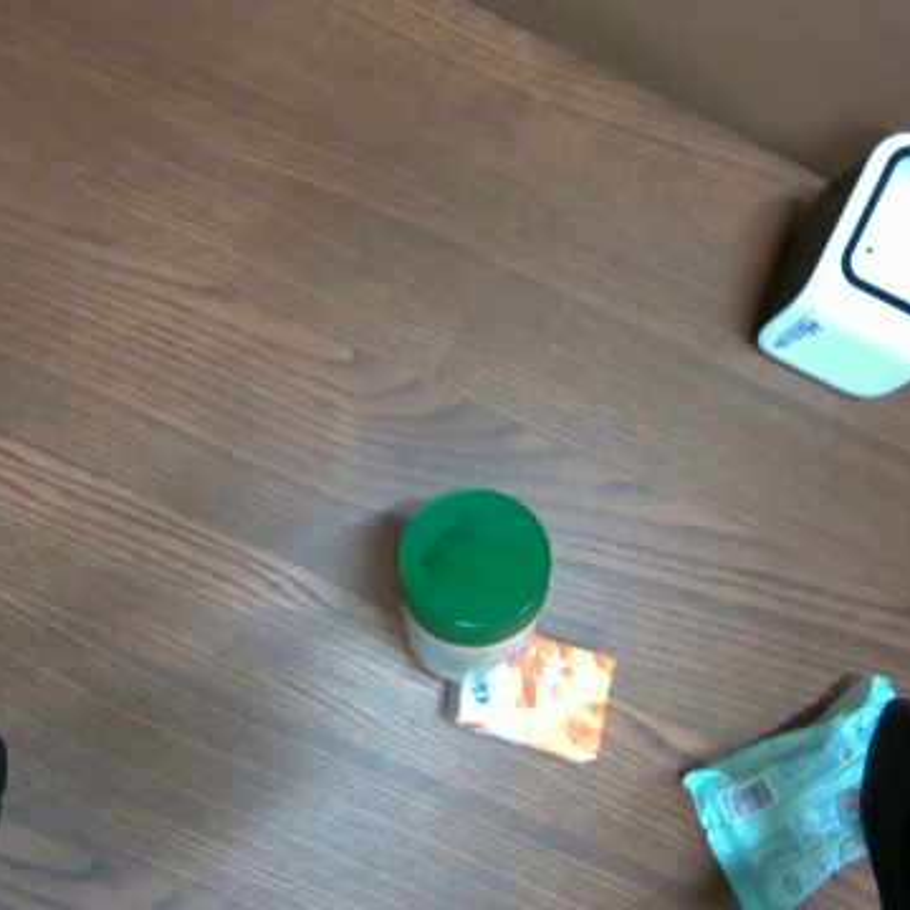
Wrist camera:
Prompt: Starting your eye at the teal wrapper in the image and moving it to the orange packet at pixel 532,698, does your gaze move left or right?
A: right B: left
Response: B

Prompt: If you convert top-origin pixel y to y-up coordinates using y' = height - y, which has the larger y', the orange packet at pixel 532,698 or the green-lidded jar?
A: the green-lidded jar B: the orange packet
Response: A

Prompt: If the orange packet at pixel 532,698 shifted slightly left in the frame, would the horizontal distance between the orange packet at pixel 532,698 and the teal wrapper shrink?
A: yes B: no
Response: B

